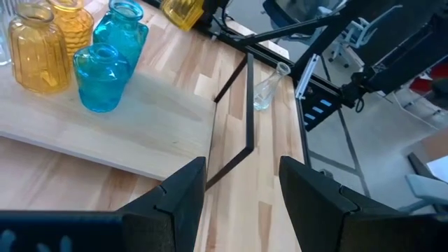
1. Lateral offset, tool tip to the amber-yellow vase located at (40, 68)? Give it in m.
left: 0.25
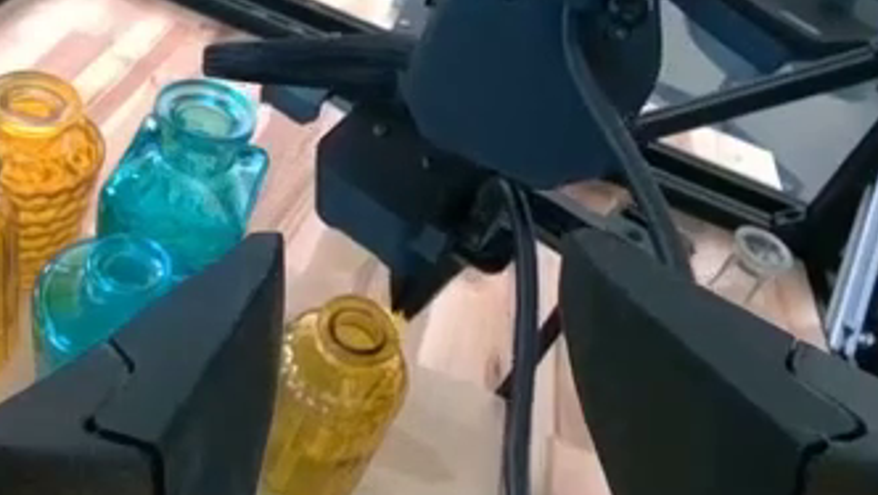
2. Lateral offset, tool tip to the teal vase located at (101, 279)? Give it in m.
left: 0.11
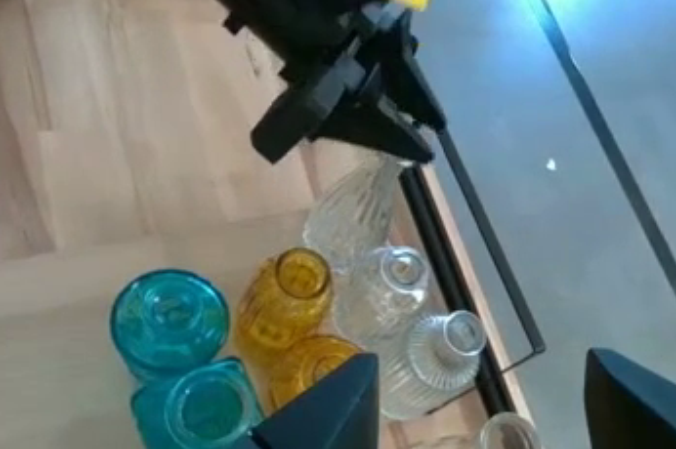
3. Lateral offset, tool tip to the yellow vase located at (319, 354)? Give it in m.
left: 0.08
